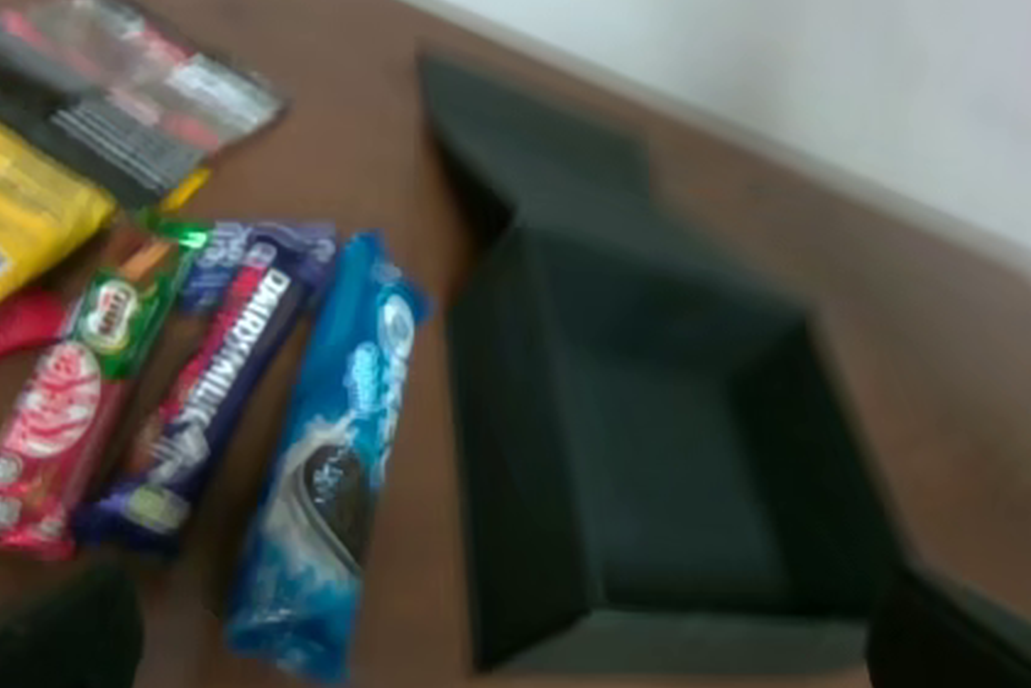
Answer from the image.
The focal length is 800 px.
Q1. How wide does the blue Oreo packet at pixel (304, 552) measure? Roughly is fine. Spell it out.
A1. Four centimetres

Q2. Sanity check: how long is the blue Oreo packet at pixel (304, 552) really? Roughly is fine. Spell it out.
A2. Eighteen centimetres

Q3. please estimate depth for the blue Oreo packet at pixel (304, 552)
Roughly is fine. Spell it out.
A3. Twenty-six centimetres

